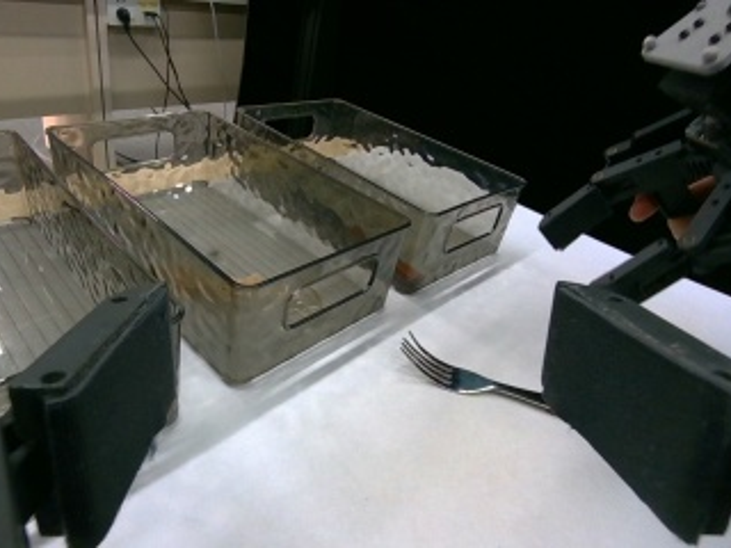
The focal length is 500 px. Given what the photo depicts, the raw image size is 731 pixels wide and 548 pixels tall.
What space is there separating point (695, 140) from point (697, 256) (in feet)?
0.241

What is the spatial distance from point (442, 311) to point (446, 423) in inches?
4.57

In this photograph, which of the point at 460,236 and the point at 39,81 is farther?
the point at 39,81

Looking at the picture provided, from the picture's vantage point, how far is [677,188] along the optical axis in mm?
299

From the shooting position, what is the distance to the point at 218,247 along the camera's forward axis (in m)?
0.413

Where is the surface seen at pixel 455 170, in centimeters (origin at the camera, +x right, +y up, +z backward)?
(9.2, 10.8, -52.5)

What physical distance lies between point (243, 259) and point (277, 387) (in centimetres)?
14.1

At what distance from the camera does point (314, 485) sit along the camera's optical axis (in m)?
0.252

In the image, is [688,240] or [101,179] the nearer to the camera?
[688,240]

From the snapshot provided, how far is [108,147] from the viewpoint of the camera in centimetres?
41.7

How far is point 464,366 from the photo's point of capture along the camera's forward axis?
35.6cm

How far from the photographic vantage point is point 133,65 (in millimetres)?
1514

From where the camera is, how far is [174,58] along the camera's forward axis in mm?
1599

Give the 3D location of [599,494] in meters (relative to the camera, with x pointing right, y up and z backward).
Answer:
(0.130, -0.123, -0.288)

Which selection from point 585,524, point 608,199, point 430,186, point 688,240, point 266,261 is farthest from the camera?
point 430,186

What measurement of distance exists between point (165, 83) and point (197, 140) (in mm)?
1341

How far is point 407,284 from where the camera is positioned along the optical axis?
412 millimetres

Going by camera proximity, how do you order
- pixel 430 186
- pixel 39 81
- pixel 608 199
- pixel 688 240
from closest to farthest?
1. pixel 688 240
2. pixel 608 199
3. pixel 430 186
4. pixel 39 81

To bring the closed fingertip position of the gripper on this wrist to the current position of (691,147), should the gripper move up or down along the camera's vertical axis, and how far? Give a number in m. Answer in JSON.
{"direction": "up", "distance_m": 0.076}

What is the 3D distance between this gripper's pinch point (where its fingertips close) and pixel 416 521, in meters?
0.180

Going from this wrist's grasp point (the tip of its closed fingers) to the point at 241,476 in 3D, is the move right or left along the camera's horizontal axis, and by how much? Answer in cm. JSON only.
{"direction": "left", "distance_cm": 6.3}

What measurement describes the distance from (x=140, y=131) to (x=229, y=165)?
0.089m

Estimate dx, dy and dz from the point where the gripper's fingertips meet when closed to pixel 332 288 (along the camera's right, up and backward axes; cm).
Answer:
(-2.7, -0.4, -28.0)

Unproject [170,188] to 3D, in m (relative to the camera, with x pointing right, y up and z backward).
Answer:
(-0.197, 0.086, -0.483)

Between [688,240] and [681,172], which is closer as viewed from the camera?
[688,240]

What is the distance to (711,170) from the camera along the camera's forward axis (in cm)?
28.4

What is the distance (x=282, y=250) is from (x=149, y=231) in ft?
0.477
